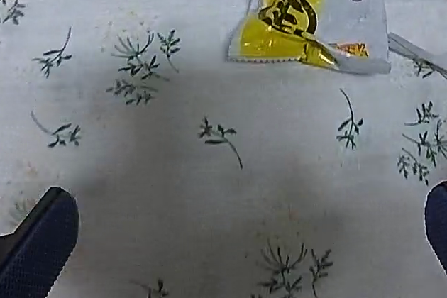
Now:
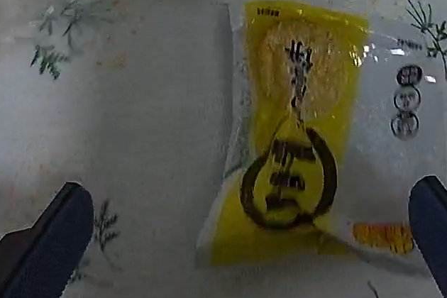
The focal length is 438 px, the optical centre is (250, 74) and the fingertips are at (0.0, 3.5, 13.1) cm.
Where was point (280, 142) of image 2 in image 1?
out of view
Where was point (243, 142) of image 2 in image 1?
out of view
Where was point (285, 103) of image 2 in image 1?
out of view
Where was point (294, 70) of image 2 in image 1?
out of view
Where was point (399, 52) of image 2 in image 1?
out of view
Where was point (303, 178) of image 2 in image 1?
[295, 17]
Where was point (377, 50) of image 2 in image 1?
out of view
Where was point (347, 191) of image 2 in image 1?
[323, 28]
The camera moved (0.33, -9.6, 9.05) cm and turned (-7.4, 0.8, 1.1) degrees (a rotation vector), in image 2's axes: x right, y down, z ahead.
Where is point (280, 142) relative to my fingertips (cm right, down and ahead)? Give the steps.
In image 1: out of view, so can't triangulate
Estimated depth ≈ 14.1 cm
Right of the camera = (x - centre x) * depth / focal length = (280 - 250) * 14.1 / 438 = 1.0 cm
Down from the camera = (y - centre y) * depth / focal length = (142 - 74) * 14.1 / 438 = 2.2 cm
From the fingertips = (right, down, depth) - fingertips = (1.0, 2.2, 14.1) - (0.0, 3.5, 13.1) = (1.0, -1.3, 1.0) cm
If I closed now, would that point be between the fingertips? maybe
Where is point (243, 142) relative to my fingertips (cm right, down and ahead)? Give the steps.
In image 1: out of view, so can't triangulate
Estimated depth ≈ 14.5 cm
Right of the camera = (x - centre x) * depth / focal length = (243 - 250) * 14.5 / 438 = -0.2 cm
Down from the camera = (y - centre y) * depth / focal length = (142 - 74) * 14.5 / 438 = 2.3 cm
From the fingertips = (right, down, depth) - fingertips = (-0.2, 2.3, 14.5) - (0.0, 3.5, 13.1) = (-0.2, -1.2, 1.4) cm
If I closed now, would that point be between the fingertips? no
